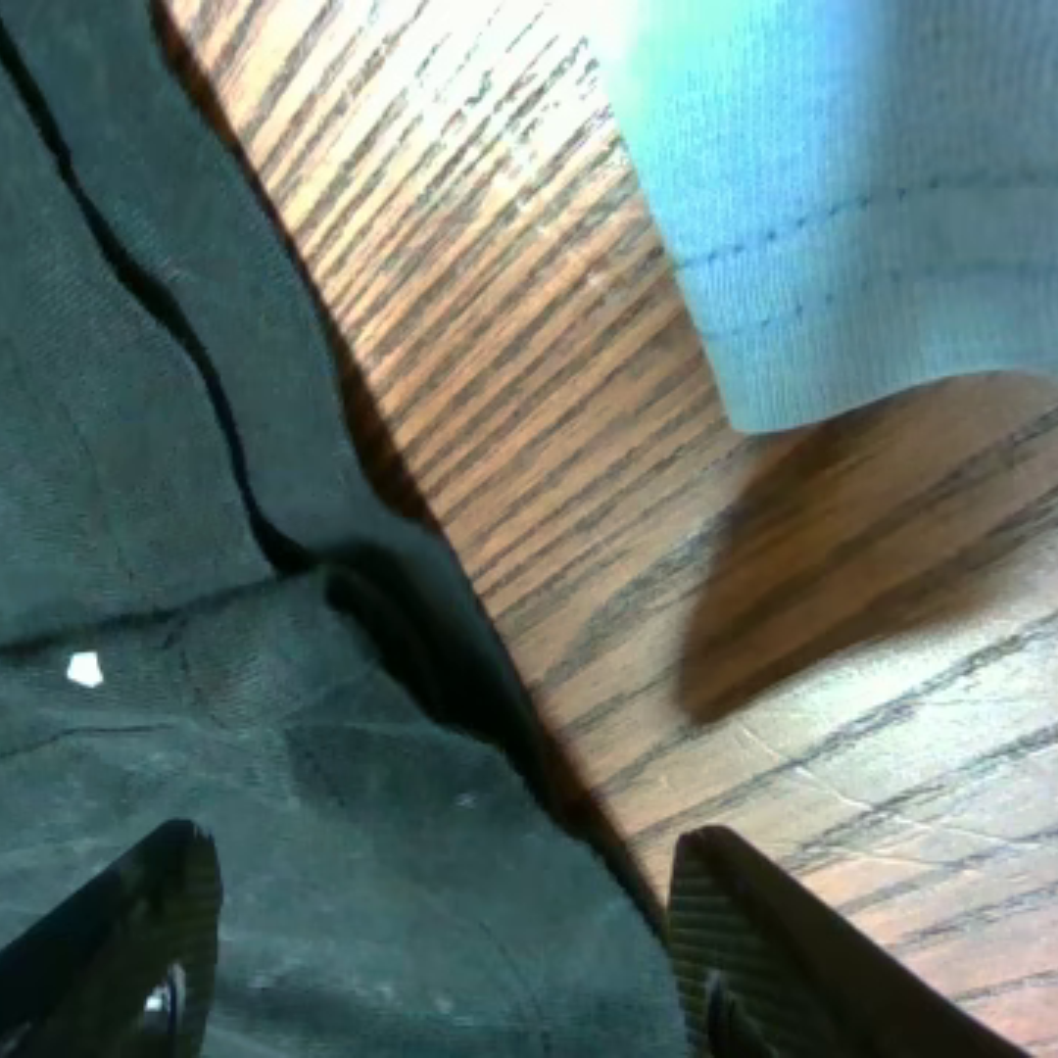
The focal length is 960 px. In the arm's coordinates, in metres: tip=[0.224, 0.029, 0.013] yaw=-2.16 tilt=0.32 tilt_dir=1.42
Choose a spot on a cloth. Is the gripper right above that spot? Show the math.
Cloth: pixel (974, 186)
Where the gripper would land: (497, 716)
Offset right in the image ≈ 0.034 m
Offset up in the image ≈ 0.065 m
Image right, in the arm's axes = (cos(yaw), sin(yaw)) = (cos(-2.16), sin(-2.16)) = (-0.556, -0.831)
Image up, in the arm's axes = (-sin(yaw), cos(yaw)) = (0.831, -0.556)
Move = offset right × image right + offset up × image up = 0.034 × (-0.556, -0.831) + 0.065 × (0.831, -0.556) = (0.035, -0.064) m
Target = tip + move = (0.224, 0.029) + (0.035, -0.064) = (0.259, -0.035) m
Distance to move = √(0.035² + (-0.064)²) = 0.073 m
Lined up (within 0.02 m)? 0.073 ≥ 0.02, so no
